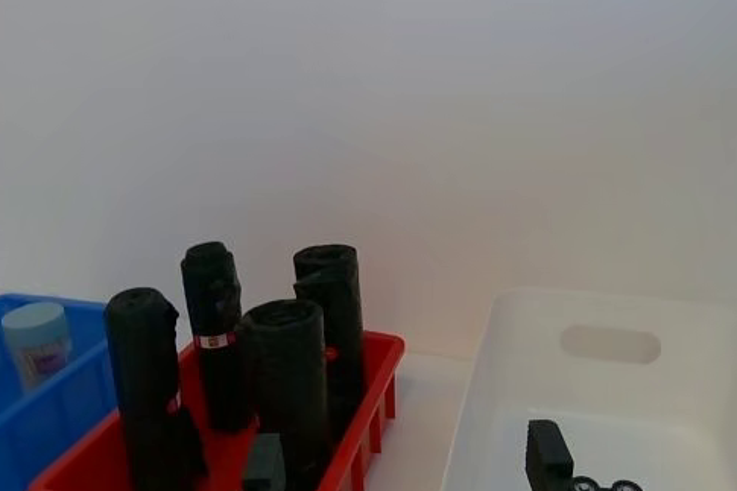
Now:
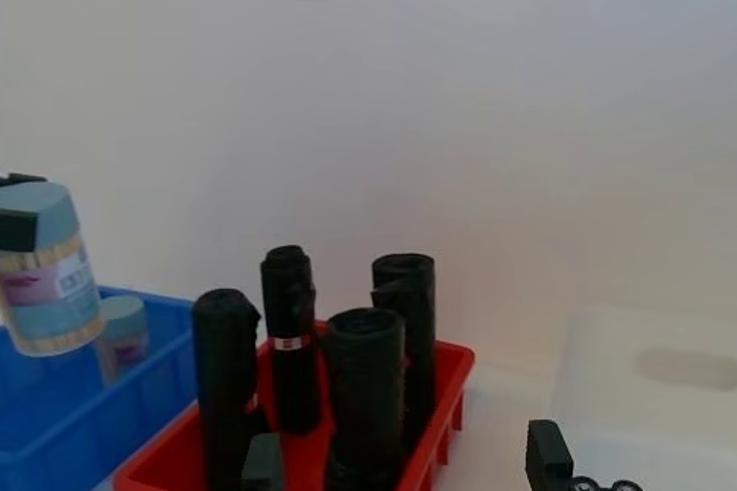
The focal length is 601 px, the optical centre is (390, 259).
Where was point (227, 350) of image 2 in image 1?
[143, 350]
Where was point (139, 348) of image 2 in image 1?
[61, 356]
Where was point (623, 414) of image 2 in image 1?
[549, 392]
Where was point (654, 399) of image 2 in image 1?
[576, 375]
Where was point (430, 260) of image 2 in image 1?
[352, 250]
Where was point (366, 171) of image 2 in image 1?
[291, 164]
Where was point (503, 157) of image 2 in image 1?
[424, 146]
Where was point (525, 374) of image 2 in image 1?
[456, 360]
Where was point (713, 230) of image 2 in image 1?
[625, 210]
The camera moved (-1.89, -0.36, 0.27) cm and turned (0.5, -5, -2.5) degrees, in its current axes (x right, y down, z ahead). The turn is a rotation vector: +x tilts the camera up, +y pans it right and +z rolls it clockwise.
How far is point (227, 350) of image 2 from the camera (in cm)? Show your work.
Match in image 1: (143, 350)
Lens distortion: small
Without the rotation = (143, 350) rotated by (-0.5, 5, 2.5) degrees = (198, 343)
Disparity in x = 198 - 227 = -29 px
Pixels from centre = 198 - 390 = -192 px
Depth = (focal length · move right - pixels from centre · move ahead) / disparity = (601 · (-1.89) - (-192) · 0.27) / (-29) = (-1135.89 - (-51.84)) / (-29) = -1084.05 / (-29) = 37.4 cm
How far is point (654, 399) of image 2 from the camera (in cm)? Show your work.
Match in image 1: (576, 375)
Lens distortion: small
Without the rotation = (576, 375) rotated by (-0.5, 5, 2.5) degrees = (630, 394)
Disparity in x = 630 - 654 = -24 px
Pixels from centre = 630 - 390 = 240 px
Depth = (focal length · move right - pixels from centre · move ahead) / disparity = (601 · (-1.89) - 240 · 0.27) / (-24) = (-1135.89 - 64.8) / (-24) = -1200.69 / (-24) = 50.0 cm
